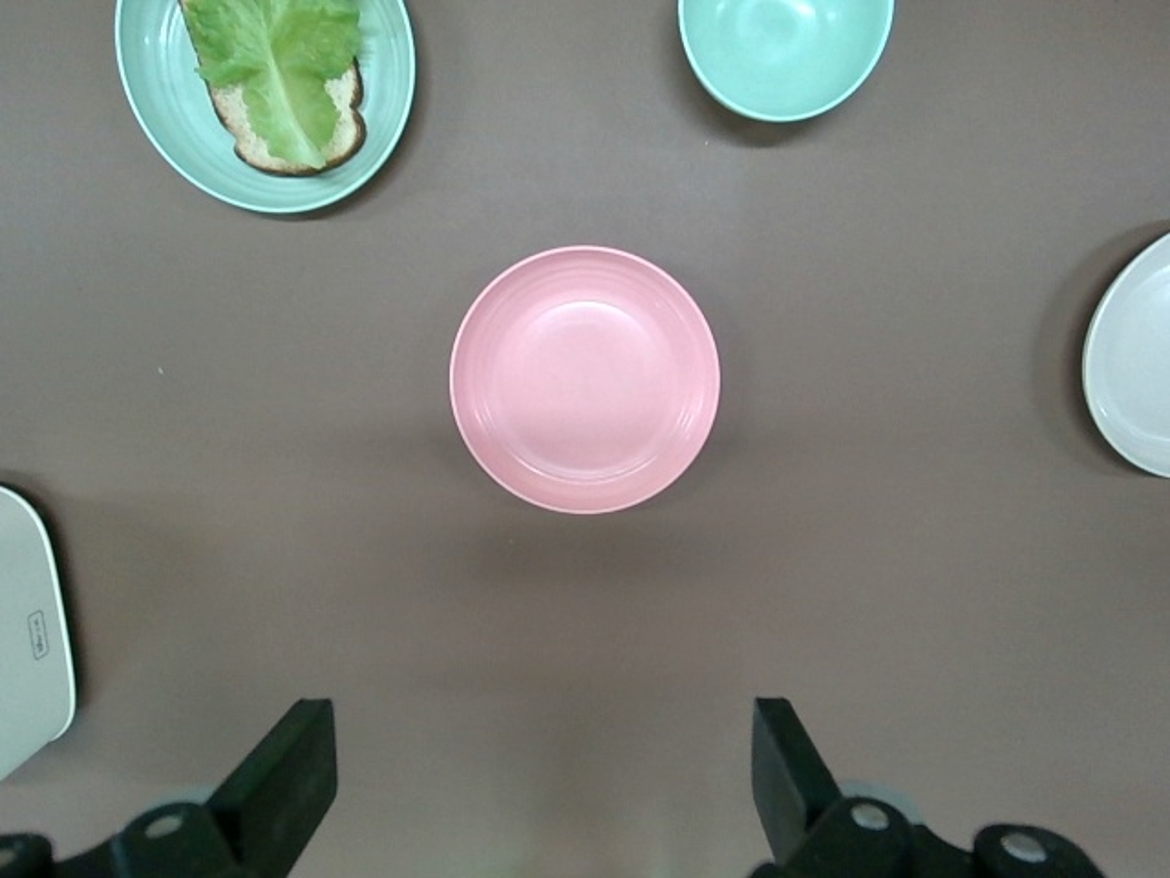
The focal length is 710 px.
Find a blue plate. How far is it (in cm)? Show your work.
Position in the image: (774, 59)
Endpoints: (690, 61), (876, 61)
Size in the image = 876 − 690 = 186 px
Physical size ≈ 11.7 cm
Distance from the camera = focal length × physical size ÷ size in the image = 710 × 11.7 ÷ 186 = 44.7 cm
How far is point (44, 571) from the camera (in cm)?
55.9
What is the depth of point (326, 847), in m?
0.64
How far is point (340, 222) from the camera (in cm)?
51.8
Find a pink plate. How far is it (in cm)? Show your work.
Position in the image: (582, 361)
Endpoints: (450, 380), (719, 380)
Size in the image = 719 − 450 = 269 px
Physical size ≈ 19.7 cm
Distance from the camera = focal length × physical size ÷ size in the image = 710 × 19.7 ÷ 269 = 52.0 cm
